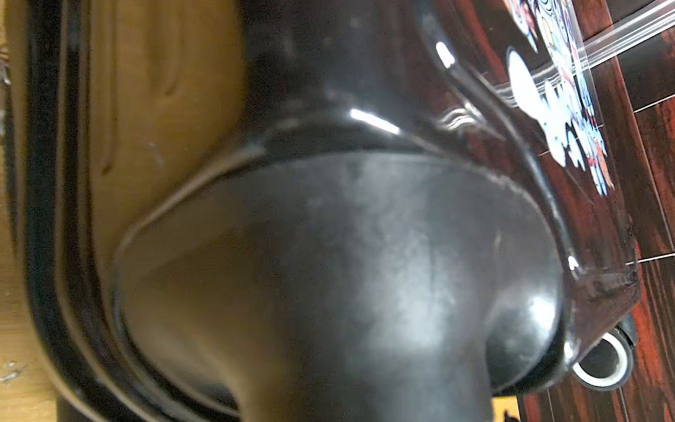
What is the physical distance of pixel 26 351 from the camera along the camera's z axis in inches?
7.71

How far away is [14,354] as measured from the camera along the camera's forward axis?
0.634 ft

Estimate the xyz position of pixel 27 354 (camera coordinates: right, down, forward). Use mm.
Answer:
(-149, 67, 196)

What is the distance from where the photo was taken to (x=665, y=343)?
0.408m

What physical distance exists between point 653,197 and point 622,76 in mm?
204

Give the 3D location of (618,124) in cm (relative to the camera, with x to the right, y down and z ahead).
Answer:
(47.0, -13.8, 50.8)

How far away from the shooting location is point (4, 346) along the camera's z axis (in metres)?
0.192

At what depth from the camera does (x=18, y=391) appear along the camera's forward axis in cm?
19.0

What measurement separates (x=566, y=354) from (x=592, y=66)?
0.672m

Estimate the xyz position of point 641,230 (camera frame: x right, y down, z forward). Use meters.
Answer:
(0.472, 0.026, 0.457)

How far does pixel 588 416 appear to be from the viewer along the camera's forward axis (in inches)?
18.08

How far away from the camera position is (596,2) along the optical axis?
0.495 meters

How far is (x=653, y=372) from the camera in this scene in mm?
410

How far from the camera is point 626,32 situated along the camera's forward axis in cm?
50.9

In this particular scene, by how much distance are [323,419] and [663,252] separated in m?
0.616
